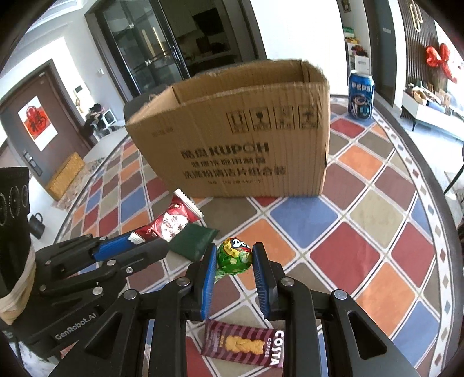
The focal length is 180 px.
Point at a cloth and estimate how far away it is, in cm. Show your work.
Location: (194, 240)
Edge pixels: (181, 256), (201, 225)
Apparent size = sqrt((201 - 181)**2 + (256 - 225)**2) = 37 px
Real size ~ 4.8 cm
Depth = focal length * real size / apparent size = 180 * 4.8 / 37 = 23.4 cm
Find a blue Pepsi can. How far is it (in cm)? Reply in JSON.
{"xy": [360, 95], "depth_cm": 26.1}
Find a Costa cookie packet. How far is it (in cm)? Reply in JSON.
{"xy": [243, 346], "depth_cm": 12.8}
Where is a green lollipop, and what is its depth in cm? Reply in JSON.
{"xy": [234, 255], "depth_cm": 10.4}
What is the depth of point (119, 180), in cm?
40.9
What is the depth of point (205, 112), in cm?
15.1
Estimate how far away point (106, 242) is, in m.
0.115
